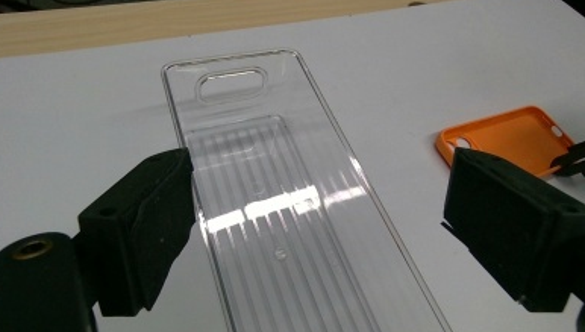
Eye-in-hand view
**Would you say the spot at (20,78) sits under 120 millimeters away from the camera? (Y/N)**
N

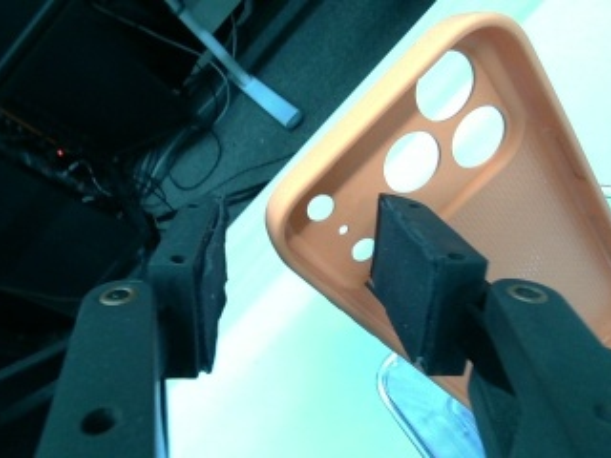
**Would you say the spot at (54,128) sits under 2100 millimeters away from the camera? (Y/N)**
Y

